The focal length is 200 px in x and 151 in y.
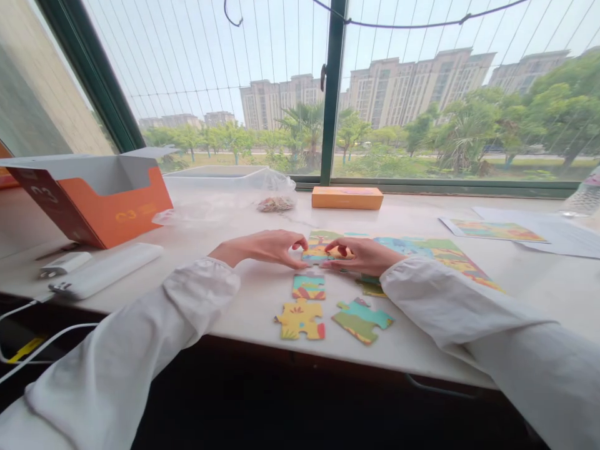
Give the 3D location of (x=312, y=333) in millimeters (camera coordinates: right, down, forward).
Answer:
(15, 173, 244)

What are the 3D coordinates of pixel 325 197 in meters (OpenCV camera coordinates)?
(0.083, -0.118, 0.644)

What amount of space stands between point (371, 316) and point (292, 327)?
0.11 meters

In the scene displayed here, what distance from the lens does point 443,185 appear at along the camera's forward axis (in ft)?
2.64

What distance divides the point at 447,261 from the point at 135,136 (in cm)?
127.8

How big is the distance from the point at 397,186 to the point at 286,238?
683 mm

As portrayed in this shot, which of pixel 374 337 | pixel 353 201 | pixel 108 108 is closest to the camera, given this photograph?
pixel 374 337

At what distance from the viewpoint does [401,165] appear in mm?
5055

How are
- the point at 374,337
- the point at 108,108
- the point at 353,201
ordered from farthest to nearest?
the point at 108,108
the point at 353,201
the point at 374,337

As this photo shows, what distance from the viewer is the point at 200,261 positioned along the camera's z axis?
0.27 meters

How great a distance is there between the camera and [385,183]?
0.83m

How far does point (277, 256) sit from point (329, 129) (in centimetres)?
63.7

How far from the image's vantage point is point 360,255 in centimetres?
33.3

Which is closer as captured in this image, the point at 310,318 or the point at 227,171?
the point at 310,318

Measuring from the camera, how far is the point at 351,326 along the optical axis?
253mm

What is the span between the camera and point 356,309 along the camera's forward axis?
27.9 centimetres

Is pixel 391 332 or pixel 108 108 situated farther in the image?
pixel 108 108

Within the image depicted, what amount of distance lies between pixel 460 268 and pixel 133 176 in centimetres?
79.3

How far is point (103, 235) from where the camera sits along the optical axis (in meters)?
0.42

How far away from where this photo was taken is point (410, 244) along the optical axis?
442 millimetres

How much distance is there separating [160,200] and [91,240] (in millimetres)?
184

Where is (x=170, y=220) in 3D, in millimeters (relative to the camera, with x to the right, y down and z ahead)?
(-307, -14, 458)

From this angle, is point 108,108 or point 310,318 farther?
point 108,108
